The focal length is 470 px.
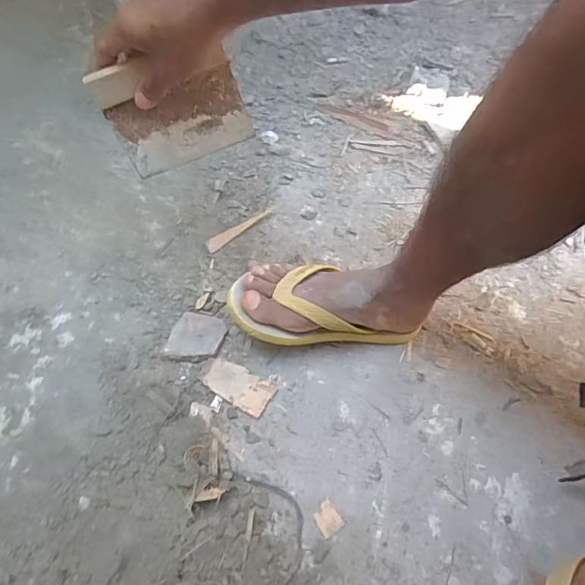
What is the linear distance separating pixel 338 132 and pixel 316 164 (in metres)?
0.084

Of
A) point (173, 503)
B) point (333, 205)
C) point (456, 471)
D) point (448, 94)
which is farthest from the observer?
point (448, 94)

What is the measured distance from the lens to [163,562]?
0.376 m

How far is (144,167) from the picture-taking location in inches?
19.20

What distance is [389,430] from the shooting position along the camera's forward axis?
49.8cm

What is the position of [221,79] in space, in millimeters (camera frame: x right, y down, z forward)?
(-68, -203, 448)

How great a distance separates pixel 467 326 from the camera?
1.862 feet

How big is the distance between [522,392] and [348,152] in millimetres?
421

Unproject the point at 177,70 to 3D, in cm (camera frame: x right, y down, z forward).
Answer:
(-9.6, -18.6, 39.2)

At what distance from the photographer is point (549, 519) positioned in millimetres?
455

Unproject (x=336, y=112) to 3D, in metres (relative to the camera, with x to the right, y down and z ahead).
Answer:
(0.072, -0.293, 0.761)

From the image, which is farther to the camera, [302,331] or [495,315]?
[495,315]

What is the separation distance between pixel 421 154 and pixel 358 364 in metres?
0.377

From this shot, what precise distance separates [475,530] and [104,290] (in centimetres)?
48.2

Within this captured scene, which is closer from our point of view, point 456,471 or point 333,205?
point 456,471

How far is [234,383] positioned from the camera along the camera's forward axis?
508 mm

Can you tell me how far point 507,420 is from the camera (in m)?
0.509

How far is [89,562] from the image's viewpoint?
36.0 centimetres

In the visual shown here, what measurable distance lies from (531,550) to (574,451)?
0.117 meters

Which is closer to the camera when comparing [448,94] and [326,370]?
[326,370]

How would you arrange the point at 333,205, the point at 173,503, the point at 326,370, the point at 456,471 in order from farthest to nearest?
the point at 333,205
the point at 326,370
the point at 456,471
the point at 173,503

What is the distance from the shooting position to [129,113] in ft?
1.463

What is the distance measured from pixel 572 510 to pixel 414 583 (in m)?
0.176
